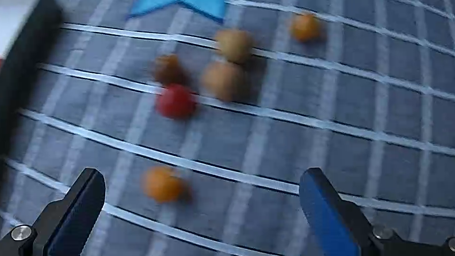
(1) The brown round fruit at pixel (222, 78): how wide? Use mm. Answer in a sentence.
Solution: It's about 27 mm across.
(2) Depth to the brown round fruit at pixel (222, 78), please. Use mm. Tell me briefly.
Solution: 176 mm, roughly.
